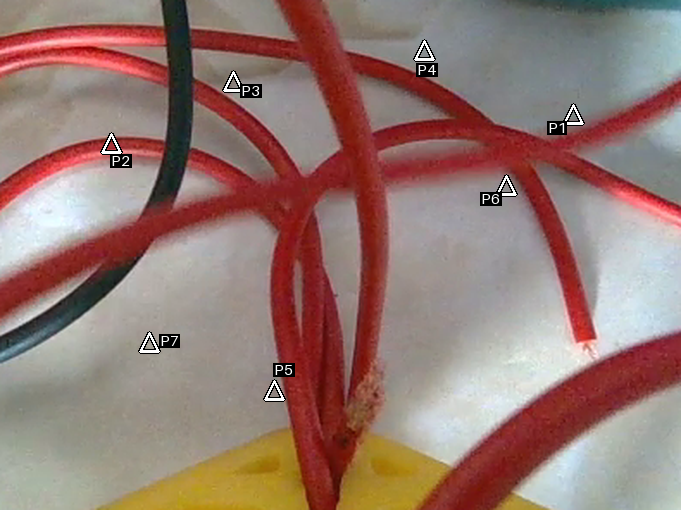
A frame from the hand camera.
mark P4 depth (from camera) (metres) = 0.120
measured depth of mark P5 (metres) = 0.102
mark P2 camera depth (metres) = 0.106
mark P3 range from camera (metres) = 0.114
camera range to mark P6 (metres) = 0.115
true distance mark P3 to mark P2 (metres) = 0.023
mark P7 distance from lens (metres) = 0.102
